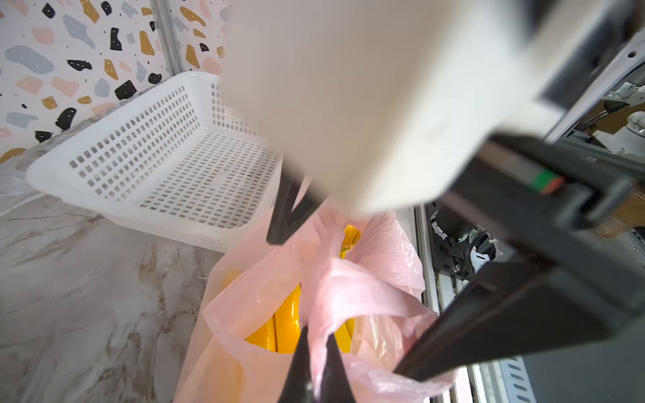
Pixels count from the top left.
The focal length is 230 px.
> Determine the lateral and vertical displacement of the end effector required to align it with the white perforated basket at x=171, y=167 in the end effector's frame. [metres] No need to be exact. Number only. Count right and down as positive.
(-0.27, 0.04)
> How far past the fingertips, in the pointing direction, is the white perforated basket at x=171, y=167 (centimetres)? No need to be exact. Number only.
35
